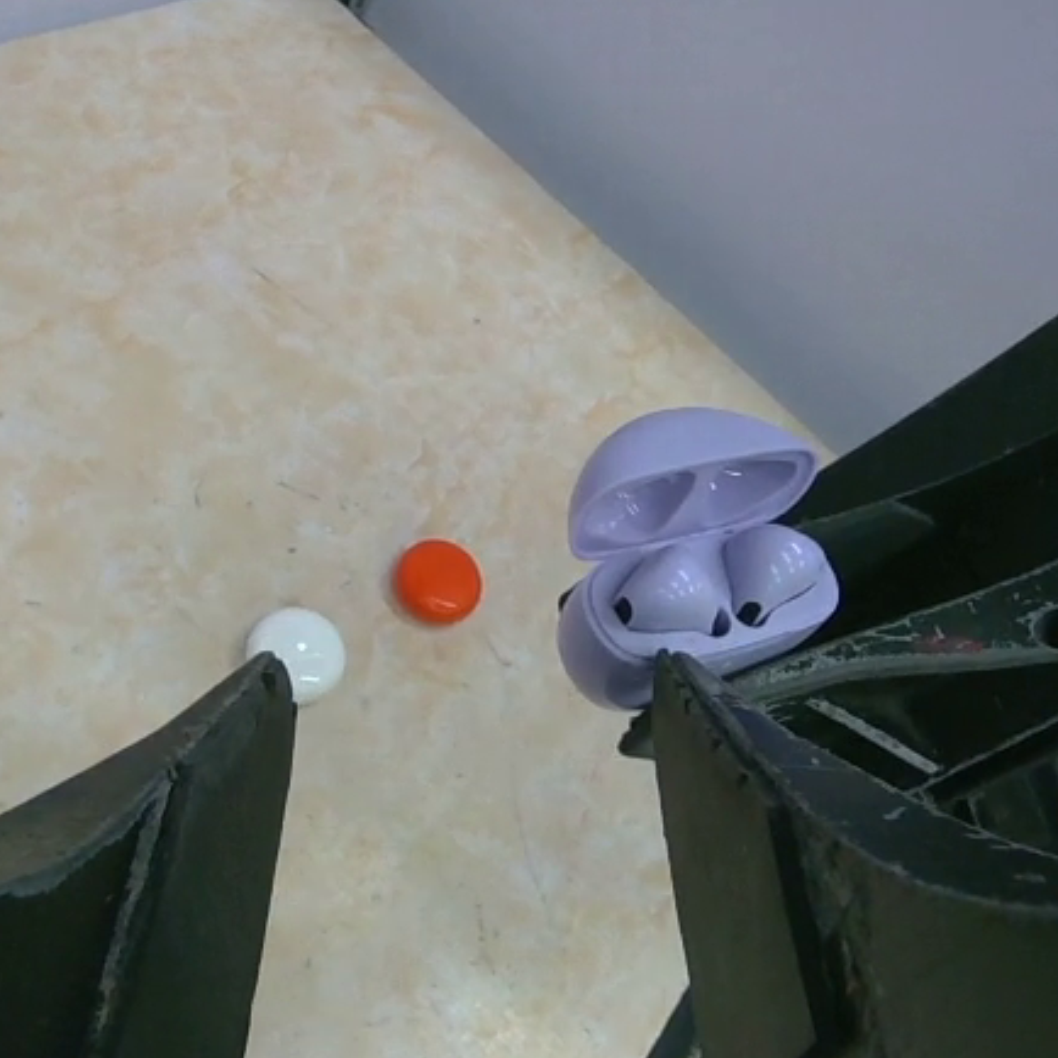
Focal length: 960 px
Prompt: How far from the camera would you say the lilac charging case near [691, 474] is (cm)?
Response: 15.0 cm.

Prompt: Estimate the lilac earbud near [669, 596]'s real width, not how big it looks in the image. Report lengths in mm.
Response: 16 mm.

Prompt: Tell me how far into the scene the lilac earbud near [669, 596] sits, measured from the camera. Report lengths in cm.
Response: 14.5 cm.

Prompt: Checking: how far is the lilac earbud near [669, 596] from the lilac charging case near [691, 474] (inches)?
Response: 0.8 in.

